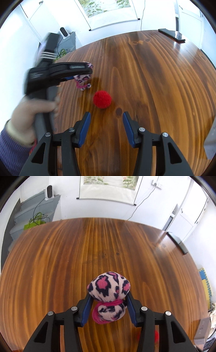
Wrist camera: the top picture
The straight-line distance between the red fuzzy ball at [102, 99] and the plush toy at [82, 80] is 9.7 centimetres.
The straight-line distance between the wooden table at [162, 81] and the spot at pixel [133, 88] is 8.1 centimetres.
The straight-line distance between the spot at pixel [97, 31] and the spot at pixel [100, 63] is 116.2 centimetres.
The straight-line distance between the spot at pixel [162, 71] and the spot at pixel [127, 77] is 10.4 centimetres.
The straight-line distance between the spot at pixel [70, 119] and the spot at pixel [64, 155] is 18.6 centimetres.
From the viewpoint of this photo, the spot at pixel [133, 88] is 19.5 centimetres away.
